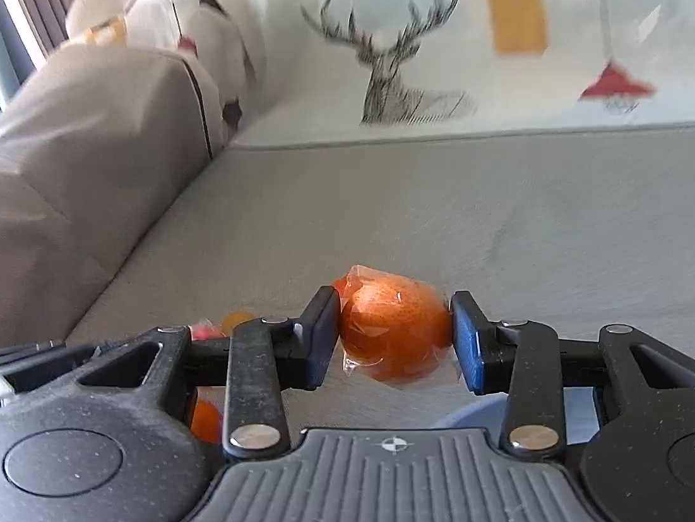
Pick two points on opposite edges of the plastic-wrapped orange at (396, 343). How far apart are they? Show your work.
True size ≈ 3.1 cm
Edges: (390, 273), (400, 383)
Apparent size = √((400 - 390)² + (383 - 273)²) = 110 px
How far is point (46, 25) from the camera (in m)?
0.692
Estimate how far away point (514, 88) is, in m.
0.482
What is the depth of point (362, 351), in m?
0.123
